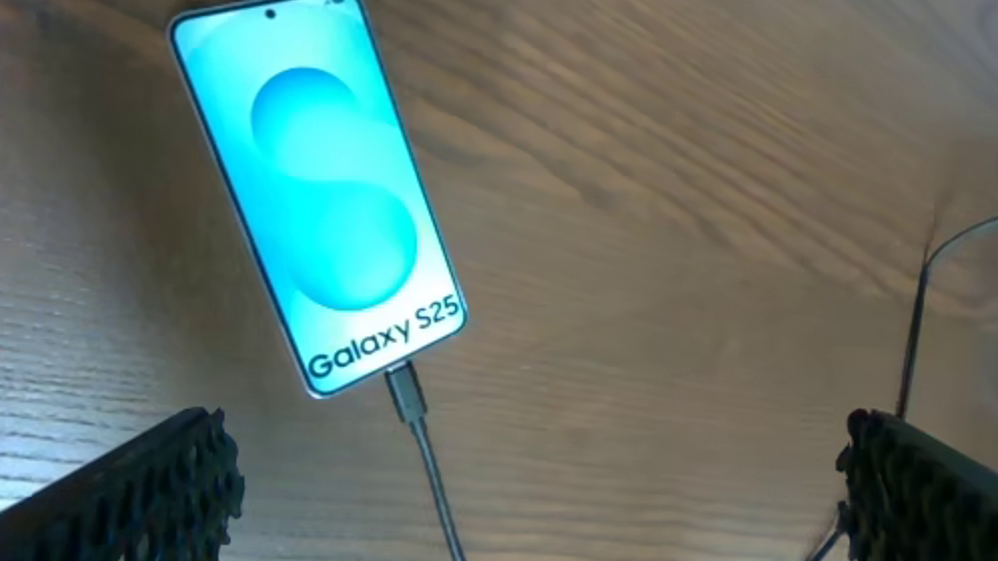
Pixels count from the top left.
To line the gripper up with the phone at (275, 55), it needs to move 9.9 cm left.
The forward offset of the phone from the gripper's fingertips along the tool axis is 16.6 cm.
In image space, the end effector points at the phone after moving up.
